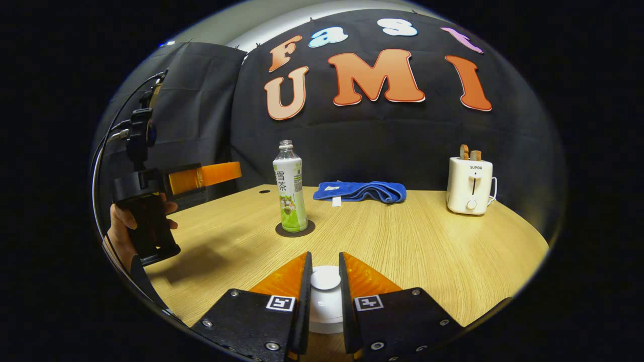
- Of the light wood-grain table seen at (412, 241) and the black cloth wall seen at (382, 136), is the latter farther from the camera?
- Yes
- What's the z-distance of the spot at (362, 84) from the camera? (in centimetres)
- 50.8cm
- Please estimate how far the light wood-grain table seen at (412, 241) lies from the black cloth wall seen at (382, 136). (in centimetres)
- 44.6cm
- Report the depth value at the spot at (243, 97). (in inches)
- 32.0in
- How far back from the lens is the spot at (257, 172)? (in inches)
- 35.2in
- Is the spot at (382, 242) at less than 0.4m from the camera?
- Yes
